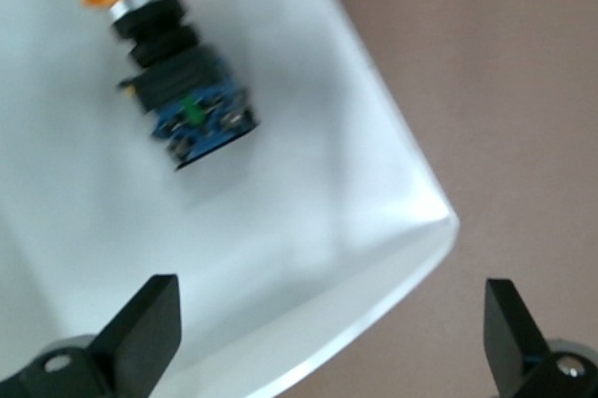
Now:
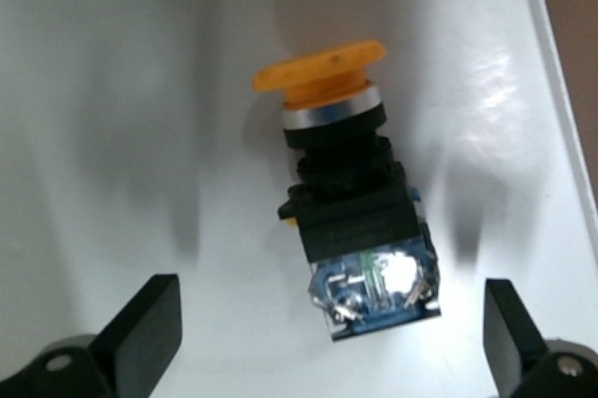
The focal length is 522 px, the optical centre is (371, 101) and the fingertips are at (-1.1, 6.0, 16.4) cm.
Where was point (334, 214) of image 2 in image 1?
[156, 73]
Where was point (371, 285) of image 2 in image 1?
[197, 122]
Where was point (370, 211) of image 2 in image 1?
[181, 65]
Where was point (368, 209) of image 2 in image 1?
[180, 63]
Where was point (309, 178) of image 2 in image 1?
[133, 51]
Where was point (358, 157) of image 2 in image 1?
[165, 30]
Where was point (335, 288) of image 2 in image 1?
[171, 128]
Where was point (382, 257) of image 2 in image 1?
[199, 99]
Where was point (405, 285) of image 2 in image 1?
[221, 116]
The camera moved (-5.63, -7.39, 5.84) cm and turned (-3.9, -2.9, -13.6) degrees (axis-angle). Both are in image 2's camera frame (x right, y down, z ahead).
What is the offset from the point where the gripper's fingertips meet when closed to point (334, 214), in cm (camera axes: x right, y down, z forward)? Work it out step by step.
Same point in image 1: (156, 73)
Lens distortion: small
Corrected for the turn = (156, 73) rotated by (3.9, 2.9, 13.6) degrees = (201, -8)
Disparity in y = -8 - 214 = -222 px
Pixels from centre = -8 - 101 = -109 px
Depth = (focal length * move down - pixels from centre * move ahead) / disparity = (522 * (-7.39) - (-109) * 5.84) / (-222) = (-3857.58 - (-636.56)) / (-222) = -3221.02 / (-222) = 14.5 cm
Right of the camera = (x - centre x) * depth / focal length = (334 - 371) * 14.5 / 522 = -1.0 cm
Down from the camera = (y - centre y) * depth / focal length = (214 - 101) * 14.5 / 522 = 3.1 cm
From the fingertips = (right, down, depth) - fingertips = (-1.0, 3.1, 14.5) - (-1.1, 6.0, 16.4) = (0.1, -2.9, -1.9) cm
Would closing now pinch that exact spot? no
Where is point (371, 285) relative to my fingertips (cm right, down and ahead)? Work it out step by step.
Same point in image 1: (197, 122)
Lens distortion: small
Corrected for the turn = (197, 122) rotated by (3.9, 2.9, 13.6) degrees = (229, 49)
Disparity in y = 49 - 285 = -236 px
Pixels from centre = 49 - 101 = -52 px
Depth = (focal length * move down - pixels from centre * move ahead) / disparity = (522 * (-7.39) - (-52) * 5.84) / (-236) = (-3857.58 - (-303.68)) / (-236) = -3553.9 / (-236) = 15.1 cm
Right of the camera = (x - centre x) * depth / focal length = (371 - 371) * 15.1 / 522 = 0.0 cm
Down from the camera = (y - centre y) * depth / focal length = (285 - 101) * 15.1 / 522 = 5.3 cm
From the fingertips = (right, down, depth) - fingertips = (0.0, 5.3, 15.1) - (-1.1, 6.0, 16.4) = (1.1, -0.7, -1.3) cm
Would closing now pinch that exact spot? yes
